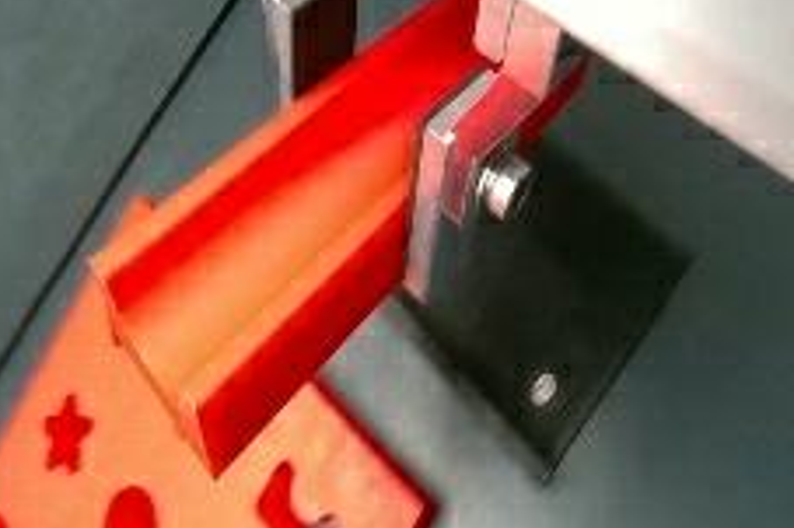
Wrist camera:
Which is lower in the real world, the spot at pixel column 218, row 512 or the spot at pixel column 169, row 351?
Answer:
The spot at pixel column 218, row 512.
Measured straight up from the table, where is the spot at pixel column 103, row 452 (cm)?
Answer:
4.9 cm.
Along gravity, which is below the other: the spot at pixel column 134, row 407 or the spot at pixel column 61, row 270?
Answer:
The spot at pixel column 61, row 270.
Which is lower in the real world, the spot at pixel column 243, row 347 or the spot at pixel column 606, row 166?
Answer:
The spot at pixel column 606, row 166.
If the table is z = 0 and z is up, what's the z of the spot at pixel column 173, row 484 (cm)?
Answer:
4.9 cm.
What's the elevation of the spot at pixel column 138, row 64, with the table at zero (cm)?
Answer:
2.7 cm.
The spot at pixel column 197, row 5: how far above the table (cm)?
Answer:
1.9 cm.
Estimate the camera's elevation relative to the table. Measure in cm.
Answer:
31.2 cm.
